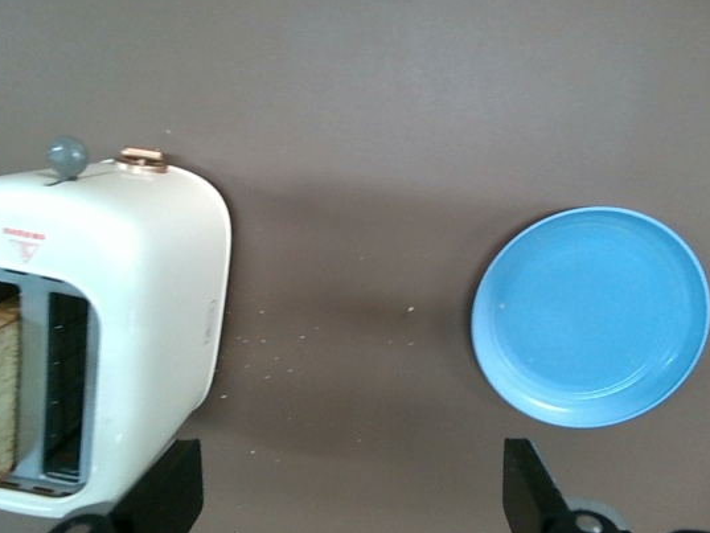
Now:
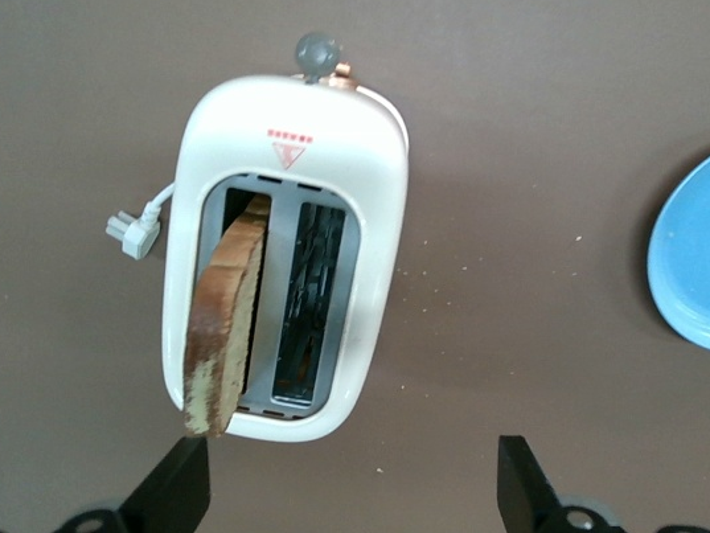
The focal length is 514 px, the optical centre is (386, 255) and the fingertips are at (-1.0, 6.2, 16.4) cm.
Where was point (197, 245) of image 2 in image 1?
out of view
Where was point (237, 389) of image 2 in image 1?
out of view
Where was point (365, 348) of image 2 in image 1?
[120, 428]
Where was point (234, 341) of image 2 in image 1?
out of view
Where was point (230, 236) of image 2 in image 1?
out of view
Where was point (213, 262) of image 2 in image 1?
out of view
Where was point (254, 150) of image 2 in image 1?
out of view
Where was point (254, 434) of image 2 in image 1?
[20, 510]
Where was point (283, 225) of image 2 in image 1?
[34, 312]
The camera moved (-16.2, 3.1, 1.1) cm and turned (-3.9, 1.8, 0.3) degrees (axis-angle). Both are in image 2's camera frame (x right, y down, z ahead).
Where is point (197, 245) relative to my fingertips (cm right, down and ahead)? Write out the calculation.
Match in image 1: out of view, so can't triangulate
Depth by eye ≈ 28.3 cm
Right of the camera = (x - centre x) · depth / focal length = (197 - 386) · 28.3 / 514 = -10.4 cm
Down from the camera = (y - centre y) · depth / focal length = (245 - 255) · 28.3 / 514 = -0.6 cm
From the fingertips = (right, down, depth) - fingertips = (-10.4, -0.6, 28.3) - (-1.0, 6.2, 16.4) = (-9.4, -6.8, 11.9) cm
Between the fingers? no
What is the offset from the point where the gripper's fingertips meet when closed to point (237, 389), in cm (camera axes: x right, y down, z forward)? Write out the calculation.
Match in image 1: out of view, so can't triangulate
Depth by eye ≈ 29.4 cm
Right of the camera = (x - centre x) · depth / focal length = (237 - 386) · 29.4 / 514 = -8.5 cm
Down from the camera = (y - centre y) · depth / focal length = (389 - 255) · 29.4 / 514 = 7.7 cm
From the fingertips = (right, down, depth) - fingertips = (-8.5, 7.7, 29.4) - (-1.0, 6.2, 16.4) = (-7.5, 1.5, 13.0) cm
Between the fingers? no
